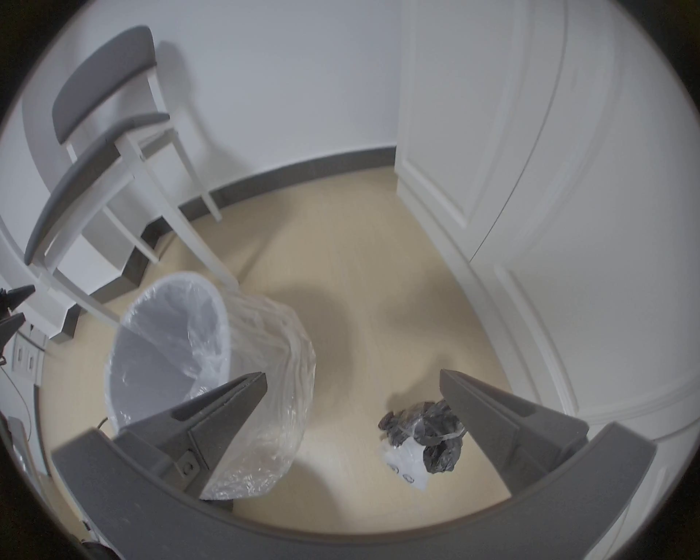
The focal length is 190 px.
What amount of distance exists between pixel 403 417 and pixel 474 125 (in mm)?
468

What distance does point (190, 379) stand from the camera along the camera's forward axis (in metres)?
0.222

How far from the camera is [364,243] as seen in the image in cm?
51.5

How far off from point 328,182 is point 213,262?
1.743 feet

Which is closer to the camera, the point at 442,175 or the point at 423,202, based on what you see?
the point at 442,175

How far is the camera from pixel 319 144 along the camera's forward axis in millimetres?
611

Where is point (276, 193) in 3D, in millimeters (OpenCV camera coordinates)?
(-296, -349, 686)

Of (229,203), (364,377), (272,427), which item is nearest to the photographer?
(272,427)

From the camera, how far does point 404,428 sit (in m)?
0.214

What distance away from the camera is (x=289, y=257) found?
0.503 meters

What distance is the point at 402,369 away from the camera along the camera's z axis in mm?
342

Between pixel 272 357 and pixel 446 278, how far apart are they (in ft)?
1.384

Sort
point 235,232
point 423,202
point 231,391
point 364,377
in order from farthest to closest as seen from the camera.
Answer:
point 235,232 > point 423,202 > point 364,377 > point 231,391

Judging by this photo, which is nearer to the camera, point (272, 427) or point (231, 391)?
point (231, 391)

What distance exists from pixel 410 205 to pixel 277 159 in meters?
0.518

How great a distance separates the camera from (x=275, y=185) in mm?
688

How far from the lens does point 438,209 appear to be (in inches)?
16.13

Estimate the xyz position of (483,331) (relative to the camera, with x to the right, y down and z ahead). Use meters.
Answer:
(0.299, 0.113, 0.365)

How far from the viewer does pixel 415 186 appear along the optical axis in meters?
0.473

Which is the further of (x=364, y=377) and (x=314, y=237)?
(x=314, y=237)

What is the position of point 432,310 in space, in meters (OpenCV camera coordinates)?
(0.184, 0.065, 0.402)

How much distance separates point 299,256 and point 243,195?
44.2cm

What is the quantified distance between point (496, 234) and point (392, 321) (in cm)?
26.2
